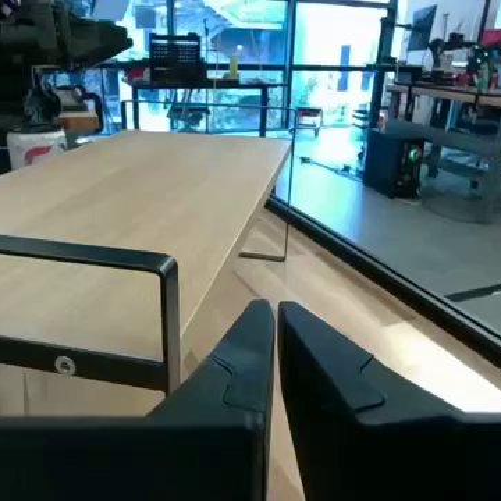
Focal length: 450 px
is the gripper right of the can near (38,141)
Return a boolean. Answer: True
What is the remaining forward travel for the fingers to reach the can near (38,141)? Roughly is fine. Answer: 35 cm.
